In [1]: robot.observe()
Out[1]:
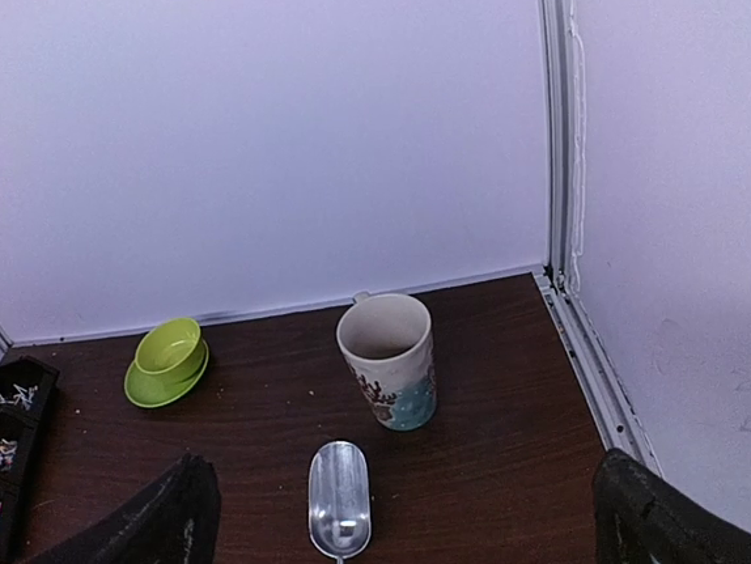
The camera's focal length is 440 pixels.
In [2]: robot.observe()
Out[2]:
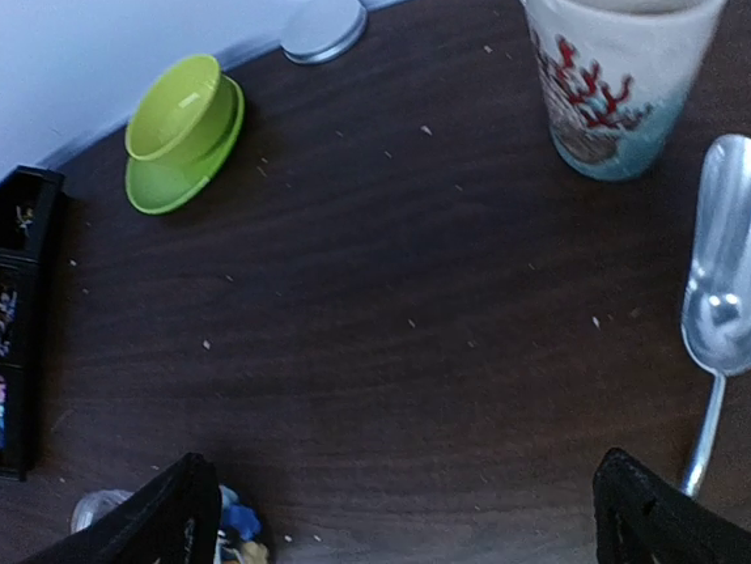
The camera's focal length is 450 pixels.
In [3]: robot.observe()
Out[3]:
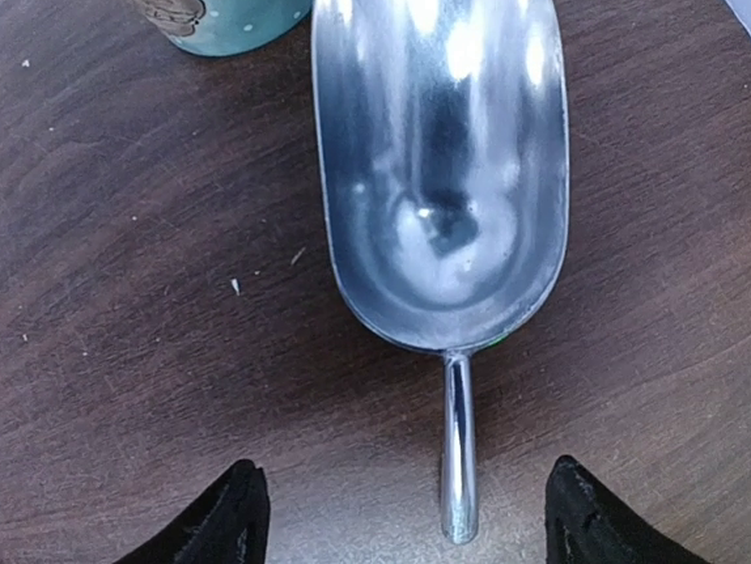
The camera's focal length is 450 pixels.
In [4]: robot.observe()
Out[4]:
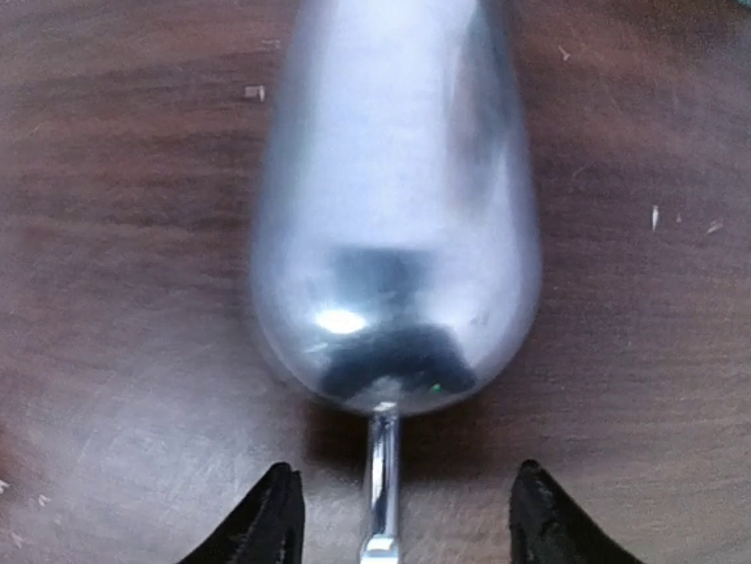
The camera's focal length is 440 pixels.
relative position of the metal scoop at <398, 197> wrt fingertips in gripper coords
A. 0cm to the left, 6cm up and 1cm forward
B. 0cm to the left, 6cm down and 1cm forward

A.

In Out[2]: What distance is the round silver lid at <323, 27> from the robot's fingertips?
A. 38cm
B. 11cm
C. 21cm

A.

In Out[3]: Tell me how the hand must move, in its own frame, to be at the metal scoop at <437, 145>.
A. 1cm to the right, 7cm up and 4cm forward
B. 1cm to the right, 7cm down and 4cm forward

A.

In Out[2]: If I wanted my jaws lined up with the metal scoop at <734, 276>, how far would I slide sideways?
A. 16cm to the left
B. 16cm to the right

B.

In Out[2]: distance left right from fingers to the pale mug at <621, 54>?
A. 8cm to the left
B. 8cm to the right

B.

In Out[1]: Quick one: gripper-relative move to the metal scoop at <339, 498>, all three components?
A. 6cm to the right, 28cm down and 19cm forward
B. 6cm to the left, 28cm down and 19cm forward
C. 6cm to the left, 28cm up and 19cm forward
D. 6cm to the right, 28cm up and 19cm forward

B.

